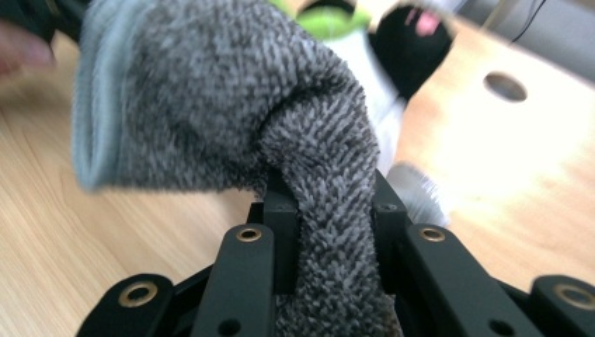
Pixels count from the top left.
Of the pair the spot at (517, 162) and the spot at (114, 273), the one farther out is the spot at (517, 162).
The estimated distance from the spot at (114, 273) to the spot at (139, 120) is 16.9 centimetres.
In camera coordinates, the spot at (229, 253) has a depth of 6.6 centimetres.
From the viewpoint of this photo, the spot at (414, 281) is 6.7 centimetres away.
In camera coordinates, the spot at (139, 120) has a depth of 8.2 centimetres.
